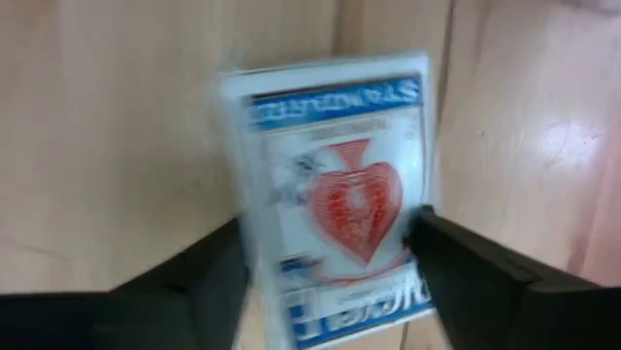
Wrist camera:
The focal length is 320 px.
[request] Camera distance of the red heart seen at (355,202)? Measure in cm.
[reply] Roughly 9.6 cm.
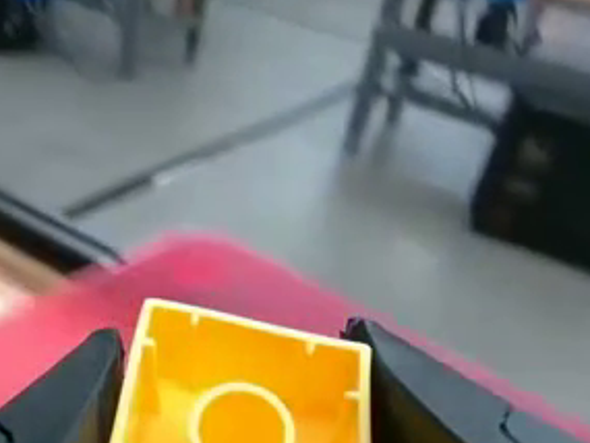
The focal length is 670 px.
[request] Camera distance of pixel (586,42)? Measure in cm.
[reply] Roughly 241.0 cm.
